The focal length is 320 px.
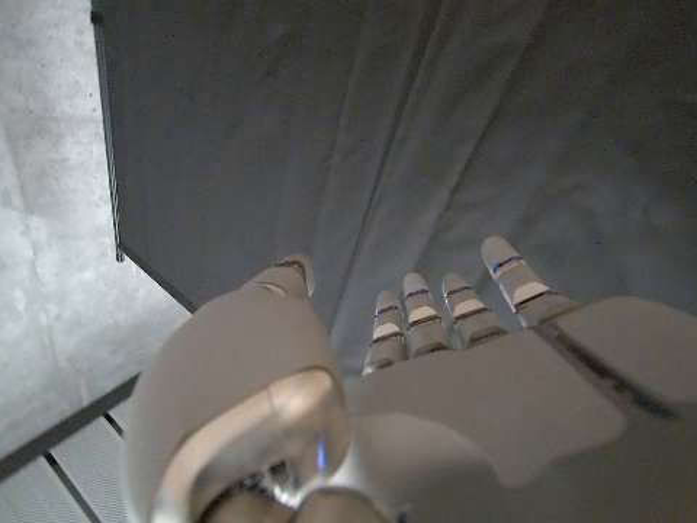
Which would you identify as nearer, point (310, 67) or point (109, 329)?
point (310, 67)

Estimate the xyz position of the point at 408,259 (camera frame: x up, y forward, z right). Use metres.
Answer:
(0.002, 0.482, 0.089)

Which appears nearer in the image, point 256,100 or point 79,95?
point 256,100

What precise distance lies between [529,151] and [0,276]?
1302mm

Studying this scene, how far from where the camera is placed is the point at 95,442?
122.7 cm

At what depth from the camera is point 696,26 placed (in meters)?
0.304

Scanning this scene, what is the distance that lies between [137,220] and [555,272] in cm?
100.0

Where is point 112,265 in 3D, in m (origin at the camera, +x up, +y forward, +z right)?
(-0.014, 1.161, -0.872)

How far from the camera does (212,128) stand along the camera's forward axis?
626 millimetres

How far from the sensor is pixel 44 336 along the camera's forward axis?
3.467 feet

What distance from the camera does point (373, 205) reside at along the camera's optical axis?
0.490 m

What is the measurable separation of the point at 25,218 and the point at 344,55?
0.997 meters

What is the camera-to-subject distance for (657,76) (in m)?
0.321

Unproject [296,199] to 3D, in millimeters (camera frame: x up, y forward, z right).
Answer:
(97, 561, -90)

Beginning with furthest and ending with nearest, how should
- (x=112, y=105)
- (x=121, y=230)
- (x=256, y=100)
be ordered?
(x=121, y=230) → (x=112, y=105) → (x=256, y=100)

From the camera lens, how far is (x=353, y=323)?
56.3 centimetres

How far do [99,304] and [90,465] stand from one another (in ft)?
1.850

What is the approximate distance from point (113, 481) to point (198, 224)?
106.9 centimetres

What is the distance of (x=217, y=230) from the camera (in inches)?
27.69

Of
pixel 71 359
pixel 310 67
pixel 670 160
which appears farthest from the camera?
pixel 71 359

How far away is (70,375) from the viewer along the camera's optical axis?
120.7 cm

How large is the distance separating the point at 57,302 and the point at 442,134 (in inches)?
50.86
